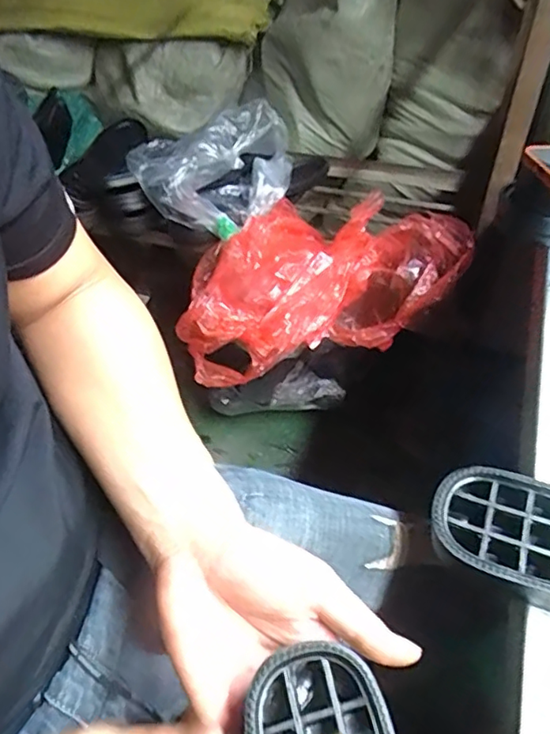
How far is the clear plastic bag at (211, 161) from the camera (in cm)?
91.9
